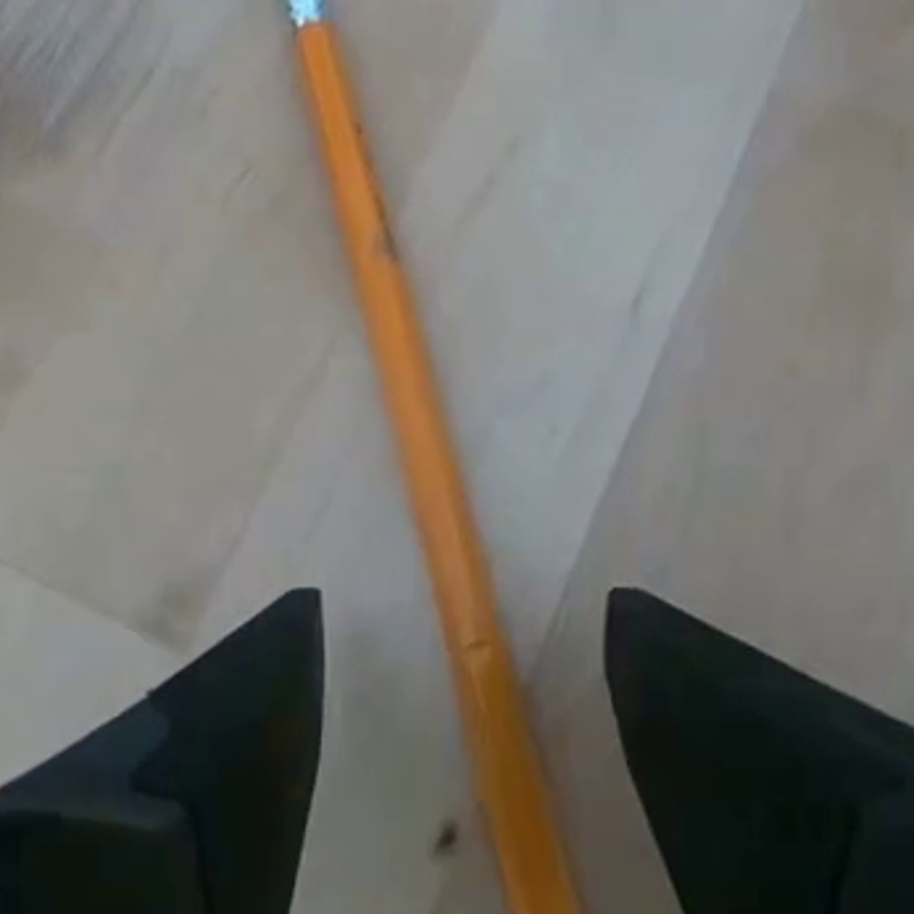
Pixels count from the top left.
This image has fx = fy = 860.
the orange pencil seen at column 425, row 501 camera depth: 12 cm
